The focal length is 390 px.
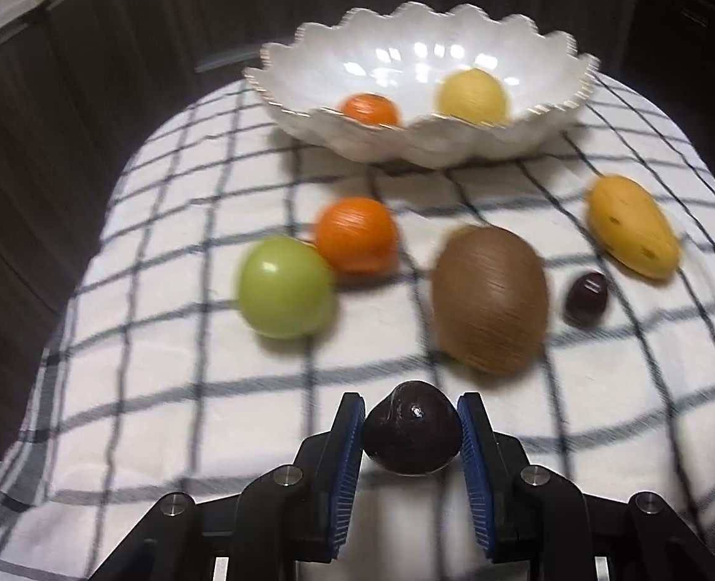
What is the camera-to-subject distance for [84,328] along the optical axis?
0.221 meters

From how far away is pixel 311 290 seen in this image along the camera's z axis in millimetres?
172

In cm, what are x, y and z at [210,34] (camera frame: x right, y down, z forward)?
(-34.1, -55.6, 66.7)

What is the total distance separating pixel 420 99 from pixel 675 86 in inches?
24.12

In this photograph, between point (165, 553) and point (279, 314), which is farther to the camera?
point (279, 314)

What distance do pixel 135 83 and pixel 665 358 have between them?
3.501 feet

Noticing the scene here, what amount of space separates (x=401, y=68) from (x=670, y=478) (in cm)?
41.9

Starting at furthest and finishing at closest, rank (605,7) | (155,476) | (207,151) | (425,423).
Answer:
(605,7), (207,151), (155,476), (425,423)

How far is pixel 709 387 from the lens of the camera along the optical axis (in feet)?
0.447

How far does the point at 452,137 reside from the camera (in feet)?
0.653

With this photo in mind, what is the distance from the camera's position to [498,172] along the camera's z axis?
25.5 centimetres

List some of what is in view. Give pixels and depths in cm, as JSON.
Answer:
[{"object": "yellow elongated mango", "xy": [633, 236], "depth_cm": 17.4}, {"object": "dark grid check", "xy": [163, 413], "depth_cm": 17.7}, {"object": "small orange mandarin", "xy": [370, 109], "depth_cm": 24.3}, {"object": "round yellow lemon", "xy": [472, 97], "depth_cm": 23.1}, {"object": "small dark round plum", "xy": [586, 299], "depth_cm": 16.1}, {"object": "white scalloped ceramic bowl", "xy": [320, 62], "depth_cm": 34.0}]

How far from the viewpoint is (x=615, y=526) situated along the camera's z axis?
2.07 inches

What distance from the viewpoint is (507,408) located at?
6.14 inches

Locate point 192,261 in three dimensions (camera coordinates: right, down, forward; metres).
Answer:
(-0.110, -0.020, 0.240)

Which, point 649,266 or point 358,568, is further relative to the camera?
point 649,266

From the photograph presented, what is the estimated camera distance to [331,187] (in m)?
0.265

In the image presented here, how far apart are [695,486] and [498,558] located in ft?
0.483
